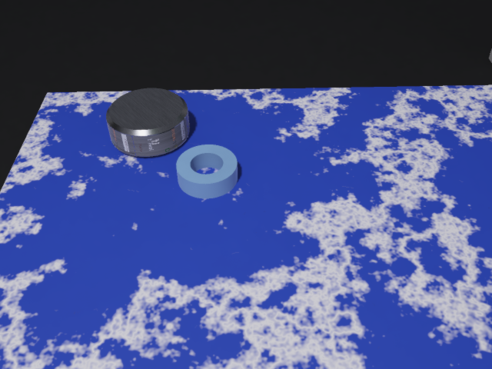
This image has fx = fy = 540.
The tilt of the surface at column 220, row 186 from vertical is 0°.
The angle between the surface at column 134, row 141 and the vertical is 0°.
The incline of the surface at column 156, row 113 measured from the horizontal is 0°.
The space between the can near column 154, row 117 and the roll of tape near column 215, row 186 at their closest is 1.0 in.
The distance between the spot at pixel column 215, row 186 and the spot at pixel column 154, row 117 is 4.2 in.
